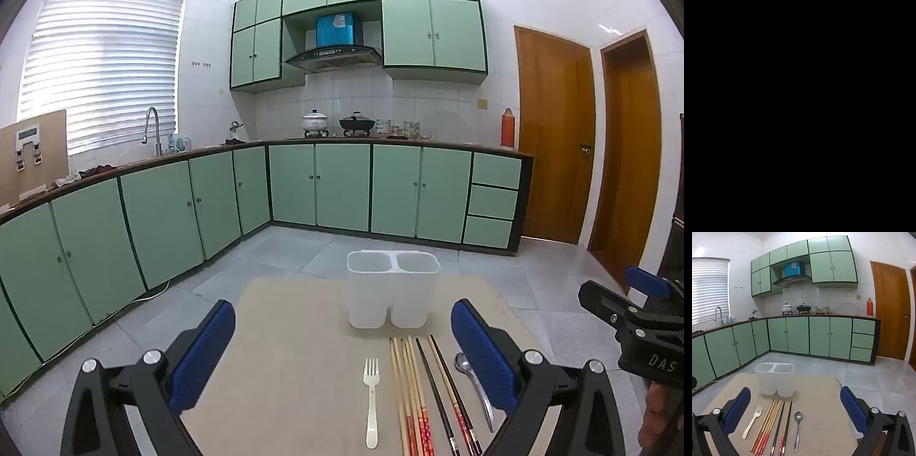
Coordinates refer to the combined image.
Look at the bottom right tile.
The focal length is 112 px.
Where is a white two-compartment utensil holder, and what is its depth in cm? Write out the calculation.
Position in the image: (775, 380)
Endpoints: (757, 379), (794, 380)
Apparent size = sqrt((794 - 757)^2 + (380 - 379)^2) = 37 px
True size: about 14.6 cm
Distance from the camera = focal length * true size / apparent size = 112 * 14.6 / 37 = 44.2 cm
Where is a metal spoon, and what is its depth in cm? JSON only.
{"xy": [798, 428], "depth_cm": 29.1}
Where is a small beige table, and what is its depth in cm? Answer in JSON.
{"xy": [822, 413], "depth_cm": 34.1}
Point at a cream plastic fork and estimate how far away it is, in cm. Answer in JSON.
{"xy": [752, 421], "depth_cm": 31.0}
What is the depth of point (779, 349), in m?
2.389
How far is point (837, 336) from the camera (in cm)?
170.3
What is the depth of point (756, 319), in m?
1.997
